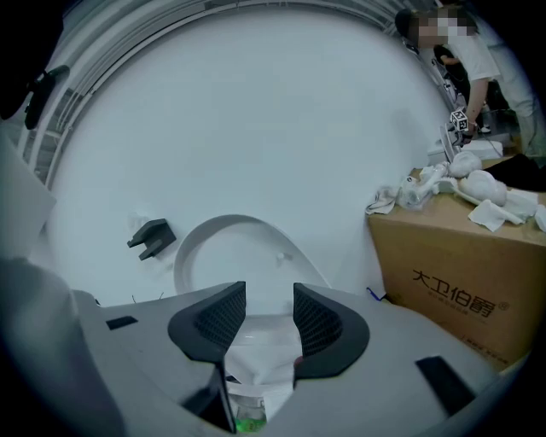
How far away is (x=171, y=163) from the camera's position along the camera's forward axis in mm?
401

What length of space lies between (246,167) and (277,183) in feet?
0.412

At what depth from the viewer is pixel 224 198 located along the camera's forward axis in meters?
0.440

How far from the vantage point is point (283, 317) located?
0.955 feet

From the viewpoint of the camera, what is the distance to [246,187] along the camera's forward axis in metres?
0.443

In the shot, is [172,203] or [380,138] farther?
[380,138]

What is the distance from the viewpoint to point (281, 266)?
29.9cm

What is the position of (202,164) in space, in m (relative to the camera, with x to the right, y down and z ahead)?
(-0.244, -0.201, 0.416)

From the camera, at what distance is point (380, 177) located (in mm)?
492

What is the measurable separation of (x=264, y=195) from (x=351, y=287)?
598mm

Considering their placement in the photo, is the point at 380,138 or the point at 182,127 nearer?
the point at 182,127

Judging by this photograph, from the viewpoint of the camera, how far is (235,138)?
0.417 m

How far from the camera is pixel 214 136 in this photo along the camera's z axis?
40.8 centimetres

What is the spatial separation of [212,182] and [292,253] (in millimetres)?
360

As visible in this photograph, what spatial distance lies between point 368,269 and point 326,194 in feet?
1.487

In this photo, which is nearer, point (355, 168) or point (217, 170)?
point (217, 170)

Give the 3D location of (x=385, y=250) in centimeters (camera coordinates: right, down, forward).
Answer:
(51.0, 13.6, 45.8)
